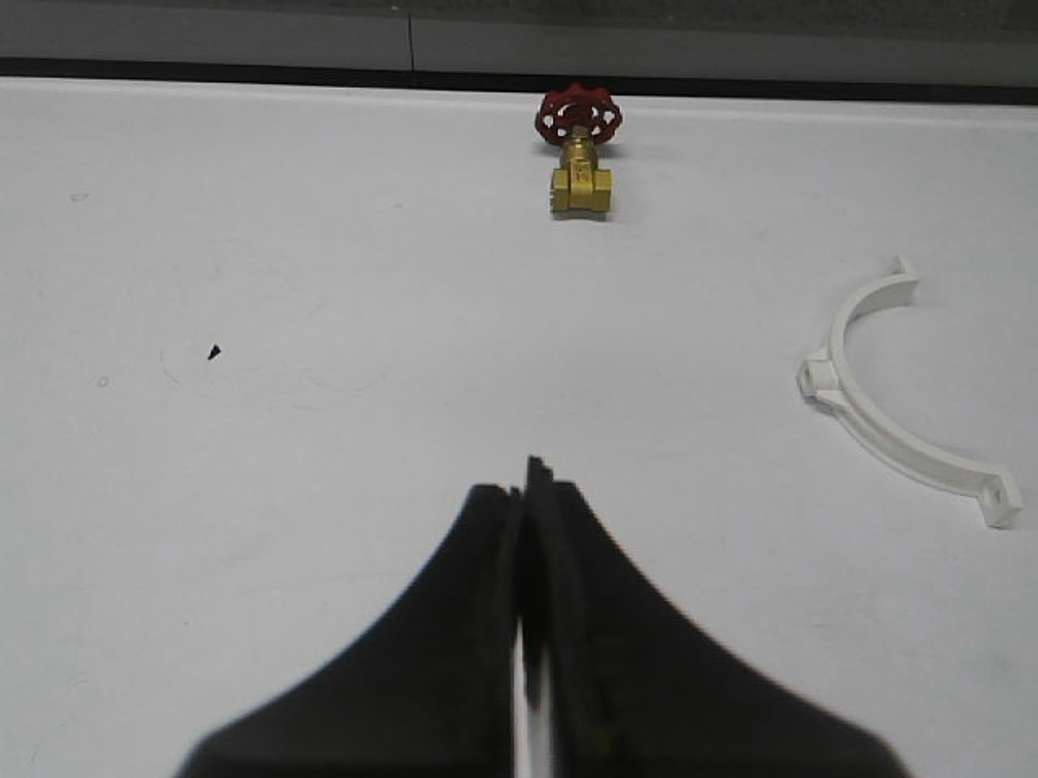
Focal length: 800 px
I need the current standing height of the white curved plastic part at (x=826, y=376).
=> It stands 2.0 cm high.
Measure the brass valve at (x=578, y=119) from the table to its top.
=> Its top is 4.2 cm up.
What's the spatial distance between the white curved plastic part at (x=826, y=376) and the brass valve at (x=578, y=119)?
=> Around 21.1 cm, point to point.
